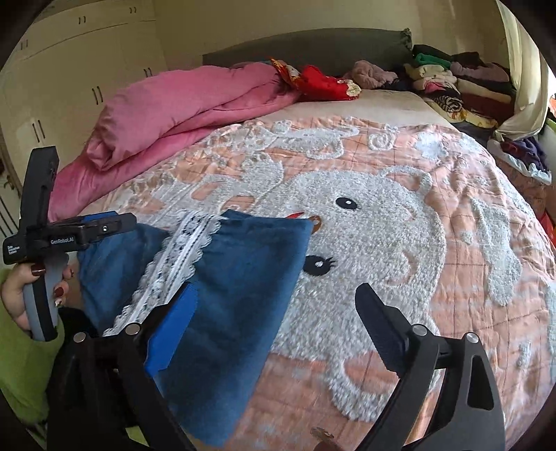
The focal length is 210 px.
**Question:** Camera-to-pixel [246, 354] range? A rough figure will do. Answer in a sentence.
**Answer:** Looking through the camera, pixel [246, 354] is about 14 cm away.

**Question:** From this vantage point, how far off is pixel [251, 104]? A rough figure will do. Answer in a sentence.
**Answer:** From the lens, pixel [251, 104] is about 79 cm away.

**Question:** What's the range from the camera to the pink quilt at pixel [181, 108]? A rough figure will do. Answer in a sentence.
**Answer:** In camera coordinates, the pink quilt at pixel [181, 108] has a depth of 52 cm.

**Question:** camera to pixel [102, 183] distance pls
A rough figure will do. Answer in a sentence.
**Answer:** Pixel [102, 183] has a depth from the camera of 51 cm.

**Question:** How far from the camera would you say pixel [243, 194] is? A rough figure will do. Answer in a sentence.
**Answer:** In camera coordinates, pixel [243, 194] has a depth of 33 cm.

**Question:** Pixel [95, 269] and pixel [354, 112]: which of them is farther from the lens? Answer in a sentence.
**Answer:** Between pixel [354, 112] and pixel [95, 269], the one that lies farther from the camera is pixel [354, 112].

